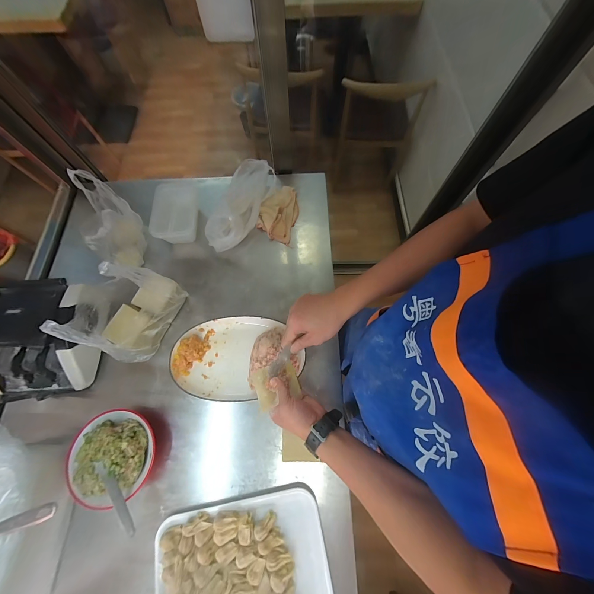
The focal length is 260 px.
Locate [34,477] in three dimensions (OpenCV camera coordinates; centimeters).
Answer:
(-43.9, 30.2, 42.7)

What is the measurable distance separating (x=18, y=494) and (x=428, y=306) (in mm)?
668

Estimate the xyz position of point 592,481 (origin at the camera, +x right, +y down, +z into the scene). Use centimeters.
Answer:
(16.5, 10.3, 14.3)

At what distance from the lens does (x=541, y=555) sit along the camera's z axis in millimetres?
166

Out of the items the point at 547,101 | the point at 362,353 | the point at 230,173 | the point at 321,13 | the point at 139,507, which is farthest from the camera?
the point at 230,173

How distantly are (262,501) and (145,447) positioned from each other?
26.9cm

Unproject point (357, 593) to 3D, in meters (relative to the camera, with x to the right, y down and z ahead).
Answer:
(0.252, 1.240, 1.069)

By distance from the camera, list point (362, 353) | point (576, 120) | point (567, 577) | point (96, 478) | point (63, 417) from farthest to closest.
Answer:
point (63, 417) > point (96, 478) > point (362, 353) > point (576, 120) > point (567, 577)

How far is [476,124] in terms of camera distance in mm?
1689

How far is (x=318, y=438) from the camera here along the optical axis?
0.394 m

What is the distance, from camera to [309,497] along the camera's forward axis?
1.719ft

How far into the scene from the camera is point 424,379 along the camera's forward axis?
0.291 m

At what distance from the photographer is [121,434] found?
0.511 metres

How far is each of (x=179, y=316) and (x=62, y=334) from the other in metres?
0.254

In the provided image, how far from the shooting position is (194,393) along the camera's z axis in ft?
1.921

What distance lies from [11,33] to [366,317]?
2.634m

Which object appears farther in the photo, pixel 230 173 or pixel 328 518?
pixel 230 173

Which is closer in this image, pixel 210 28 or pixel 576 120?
pixel 576 120

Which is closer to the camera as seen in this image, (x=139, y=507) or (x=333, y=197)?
(x=139, y=507)

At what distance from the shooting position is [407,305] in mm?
335

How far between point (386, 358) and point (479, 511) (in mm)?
165

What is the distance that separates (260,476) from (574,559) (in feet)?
1.740

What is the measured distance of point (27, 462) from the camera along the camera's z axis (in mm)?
430
